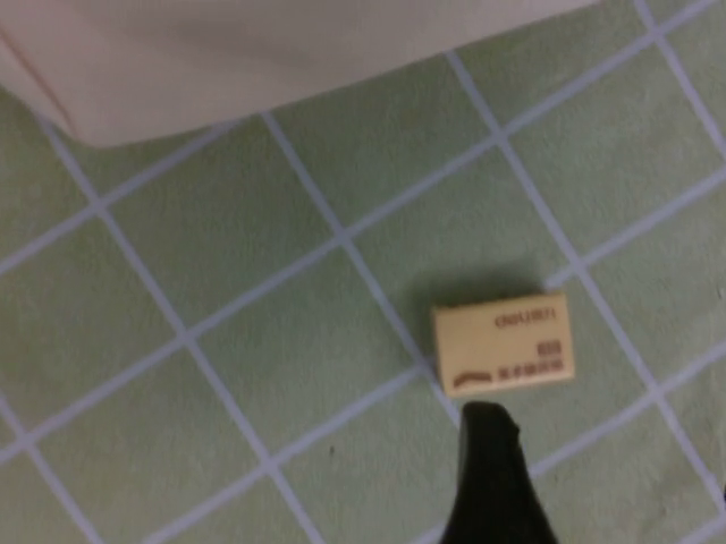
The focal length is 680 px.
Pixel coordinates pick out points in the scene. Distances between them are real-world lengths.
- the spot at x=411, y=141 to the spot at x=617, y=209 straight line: 6.1 cm
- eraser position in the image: x=501, y=343
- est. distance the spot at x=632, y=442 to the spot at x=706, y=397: 2.5 cm
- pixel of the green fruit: not in the image
